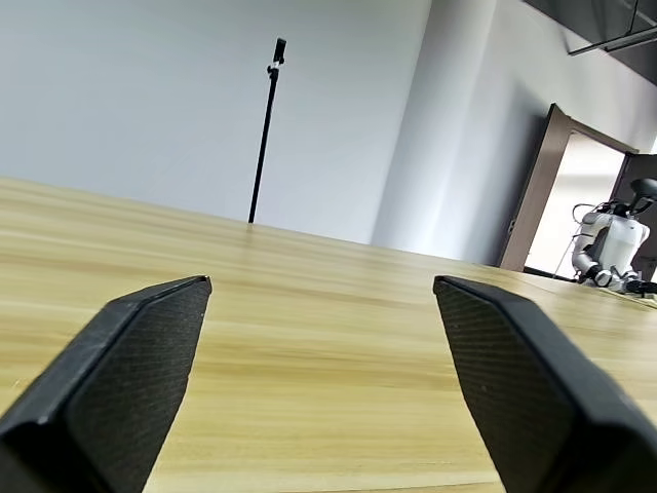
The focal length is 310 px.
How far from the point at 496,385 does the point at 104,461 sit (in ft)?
0.266

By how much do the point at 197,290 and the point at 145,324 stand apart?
0.086ft

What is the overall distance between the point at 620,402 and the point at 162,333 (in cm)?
9.0

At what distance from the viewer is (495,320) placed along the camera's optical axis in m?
0.070

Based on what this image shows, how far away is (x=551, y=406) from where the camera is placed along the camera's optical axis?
2.14 inches

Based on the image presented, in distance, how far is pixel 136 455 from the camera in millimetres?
66

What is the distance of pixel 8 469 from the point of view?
0.152ft

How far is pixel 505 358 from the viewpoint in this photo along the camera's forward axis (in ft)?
0.218

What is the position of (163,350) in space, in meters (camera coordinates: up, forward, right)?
(-0.021, 0.075, -0.039)

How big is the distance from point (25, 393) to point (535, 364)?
9.1 cm

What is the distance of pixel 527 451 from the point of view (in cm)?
6.0

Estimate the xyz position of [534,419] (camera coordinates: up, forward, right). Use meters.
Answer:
(-0.029, 0.059, 0.039)

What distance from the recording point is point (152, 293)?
0.075 m

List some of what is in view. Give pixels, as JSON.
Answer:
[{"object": "thin black stand", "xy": [264, 127]}]

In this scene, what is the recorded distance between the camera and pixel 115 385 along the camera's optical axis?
0.060 meters
